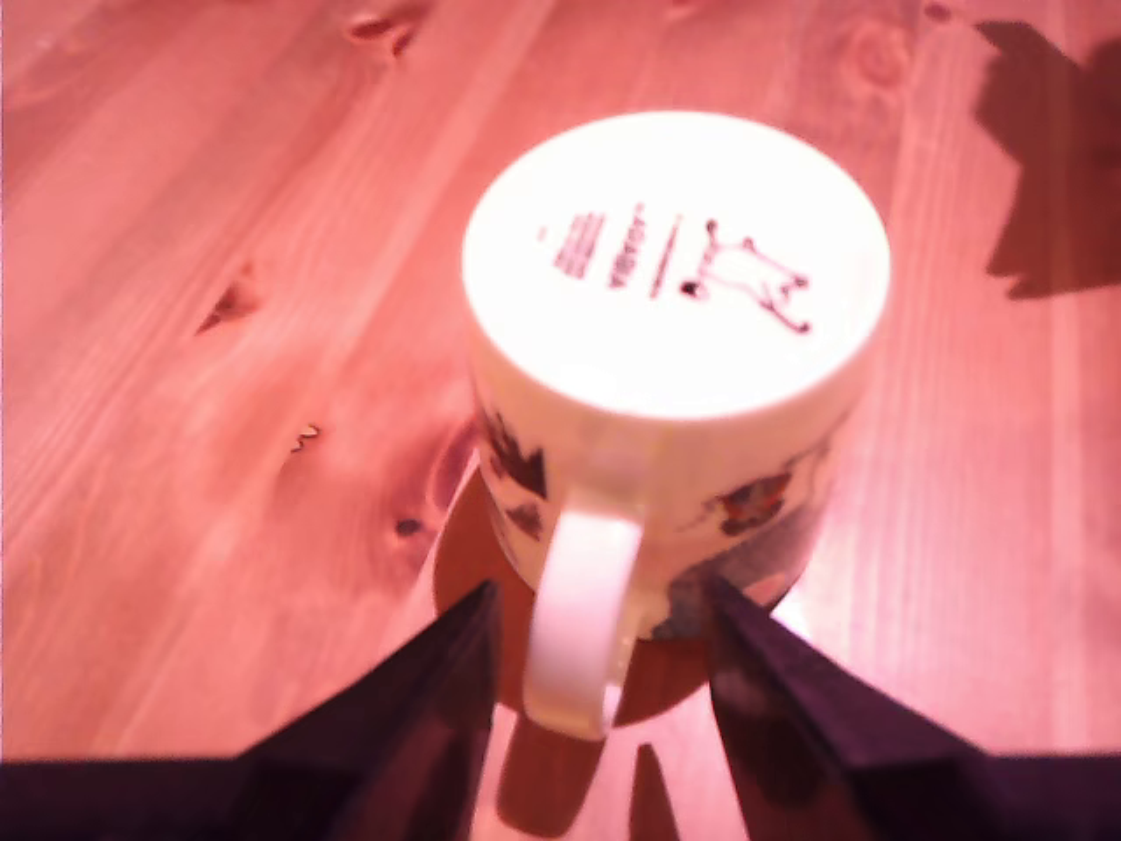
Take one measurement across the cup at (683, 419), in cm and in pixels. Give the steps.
Physical size ≈ 6.8 cm
Edge pixels: (481, 437), (853, 405)
Size in the image = √((853 − 481)² + (437 − 405)²) = 373 px
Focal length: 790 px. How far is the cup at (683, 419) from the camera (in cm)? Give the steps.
Distance from the camera = focal length × physical size / size in the image = 790 × 6.8 / 373 = 14.4 cm
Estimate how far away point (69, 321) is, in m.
0.244
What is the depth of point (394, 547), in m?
0.199
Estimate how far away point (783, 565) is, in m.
0.168
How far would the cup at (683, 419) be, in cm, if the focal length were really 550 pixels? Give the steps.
Distance from the camera = focal length × physical size / size in the image = 550 × 6.8 / 373 = 10.0 cm
